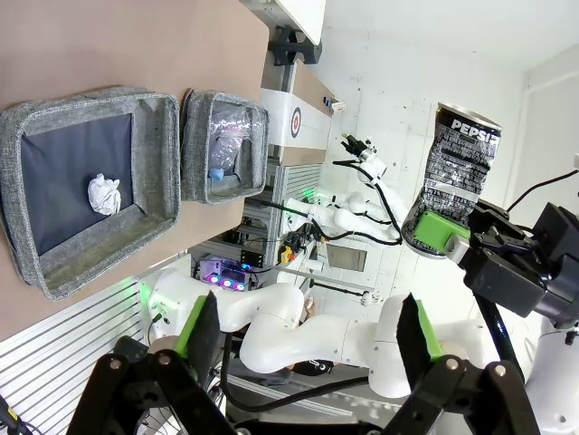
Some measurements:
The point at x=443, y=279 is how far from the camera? Roughly 348.4 cm.
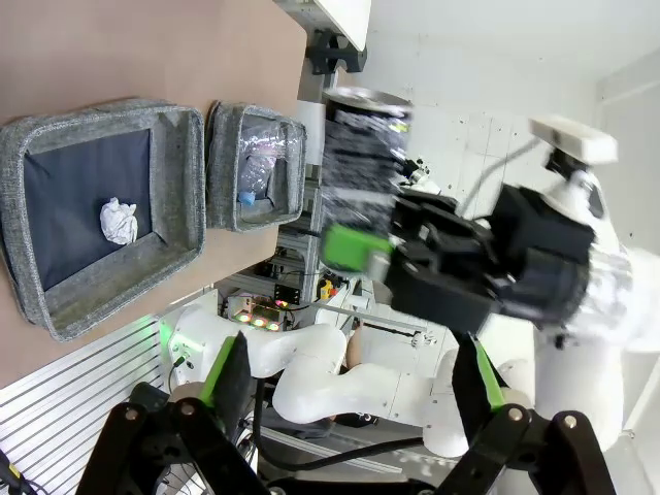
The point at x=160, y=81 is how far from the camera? Roughly 42.2 cm.
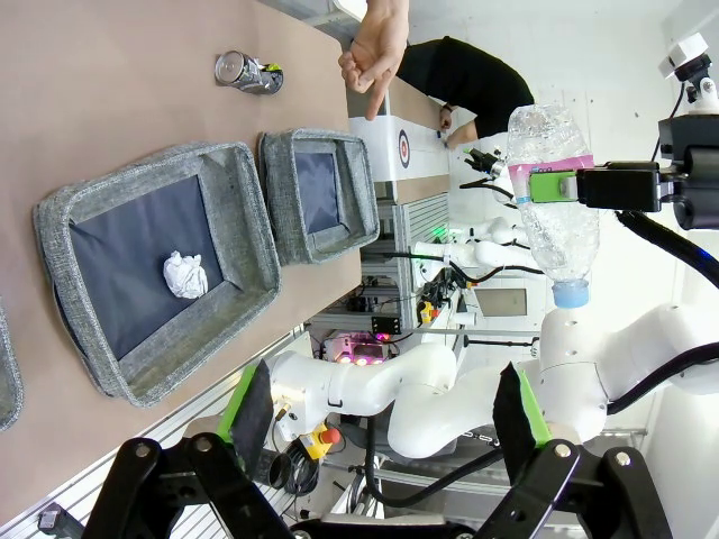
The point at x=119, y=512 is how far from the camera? Roughly 7.3 cm.
